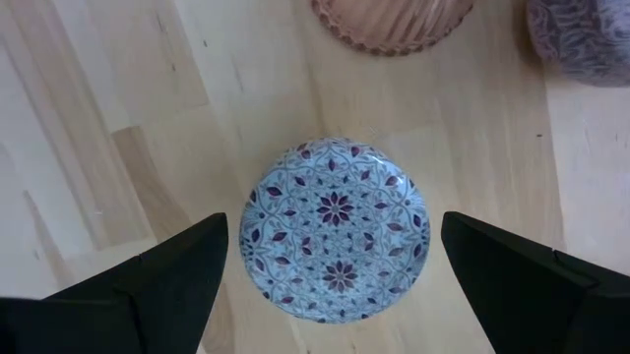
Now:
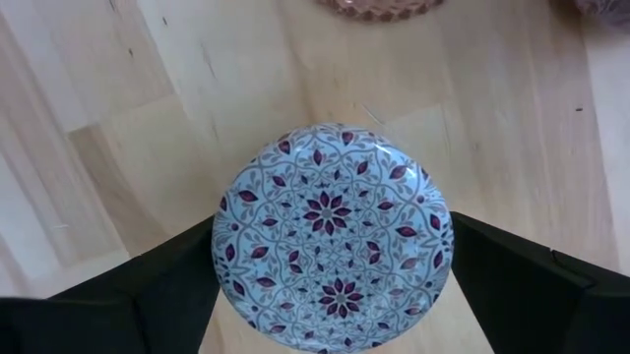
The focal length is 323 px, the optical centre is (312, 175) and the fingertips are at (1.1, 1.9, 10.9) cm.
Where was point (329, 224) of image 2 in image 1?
[336, 217]
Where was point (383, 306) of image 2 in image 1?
[372, 284]
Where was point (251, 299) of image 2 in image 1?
[269, 274]
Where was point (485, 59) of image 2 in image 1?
[467, 92]
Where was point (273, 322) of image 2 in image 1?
[284, 293]
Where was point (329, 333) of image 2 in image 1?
[328, 305]
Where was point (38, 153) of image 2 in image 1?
[84, 149]
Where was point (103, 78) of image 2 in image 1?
[148, 88]
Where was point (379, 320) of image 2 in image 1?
[369, 295]
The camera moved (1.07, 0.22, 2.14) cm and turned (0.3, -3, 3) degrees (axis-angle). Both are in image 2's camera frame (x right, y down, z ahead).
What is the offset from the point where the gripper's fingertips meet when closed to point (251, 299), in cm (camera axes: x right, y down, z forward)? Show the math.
In image 1: (269, 274)
Lens distortion: small
With the camera's turn undone = (269, 274) rotated by (-0.3, 3, -3) degrees = (291, 277)
Shift in x = 291 - 251 = 40 px
Pixels from centre = 291 - 312 = -21 px
Depth = (focal length * move right - pixels from centre * move ahead) / shift = (323 * 1.07 - (-21) * 2.14) / 40 = (345.61 - (-44.94)) / 40 = 390.55 / 40 = 9.8 cm
Right of the camera = (x - centre x) * depth / focal length = (251 - 312) * 9.8 / 323 = -1.9 cm
Down from the camera = (y - centre y) * depth / focal length = (299 - 175) * 9.8 / 323 = 3.8 cm
From the fingertips = (right, down, depth) - fingertips = (-1.9, 3.8, 9.8) - (1.1, 1.9, 10.9) = (-3.0, 1.9, -1.1) cm
Between the fingers? maybe
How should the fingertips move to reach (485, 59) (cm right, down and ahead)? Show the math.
In image 1: (467, 92)
Lens distortion: small
With the camera's turn undone = (467, 92) rotated by (-0.3, 3, -3) degrees = (483, 83)
Shift in y = 83 - 59 = 24 px
Pixels from centre = 83 - 175 = -92 px
Depth = (focal length * move down - pixels from centre * move ahead) / shift = (323 * 0.22 - (-92) * 2.14) / 24 = (71.06 - (-196.88)) / 24 = 267.94 / 24 = 11.2 cm
Right of the camera = (x - centre x) * depth / focal length = (485 - 312) * 11.2 / 323 = 6.0 cm
Down from the camera = (y - centre y) * depth / focal length = (59 - 175) * 11.2 / 323 = -4.0 cm
From the fingertips = (right, down, depth) - fingertips = (6.0, -4.0, 11.2) - (1.1, 1.9, 10.9) = (4.9, -5.9, 0.3) cm
Between the fingers? no
